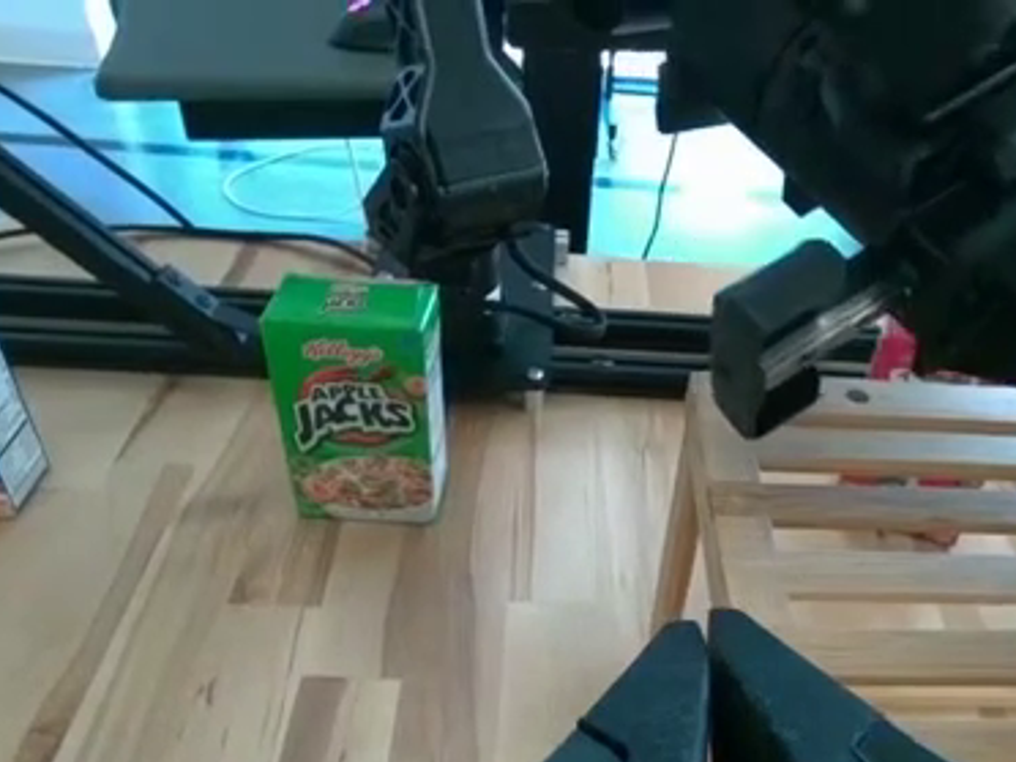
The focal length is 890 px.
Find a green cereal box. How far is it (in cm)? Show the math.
Position in the image: (350, 329)
Edges: (277, 398), (441, 398)
Span in the image = 441 − 277 = 164 px
Physical span ≈ 7.6 cm
Distance from the camera = focal length × physical span / span in the image = 890 × 7.6 / 164 = 41.2 cm
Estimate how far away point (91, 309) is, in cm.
56.5
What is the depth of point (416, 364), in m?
0.405
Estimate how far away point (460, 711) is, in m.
0.389
